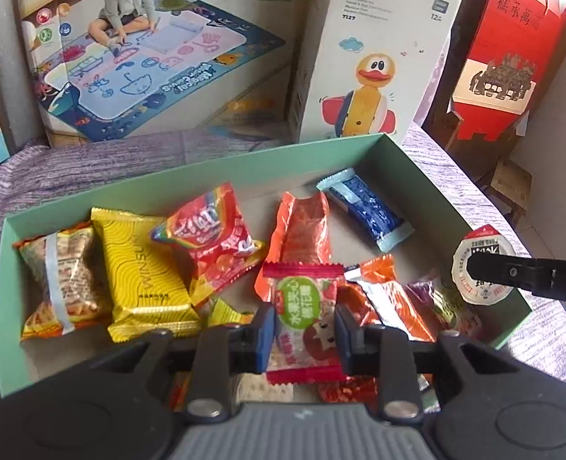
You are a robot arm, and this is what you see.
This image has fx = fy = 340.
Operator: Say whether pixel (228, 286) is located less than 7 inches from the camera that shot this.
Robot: No
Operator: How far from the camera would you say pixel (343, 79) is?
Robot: Around 12.5 inches.
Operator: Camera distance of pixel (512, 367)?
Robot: That's 2.6 inches.
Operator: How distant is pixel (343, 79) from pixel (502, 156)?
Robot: The distance is about 39.0 inches.
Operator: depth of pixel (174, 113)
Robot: Depth: 14.4 inches.
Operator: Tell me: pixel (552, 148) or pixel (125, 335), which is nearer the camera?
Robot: Pixel (125, 335) is nearer.
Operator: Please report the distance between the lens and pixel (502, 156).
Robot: Depth: 38.9 inches.
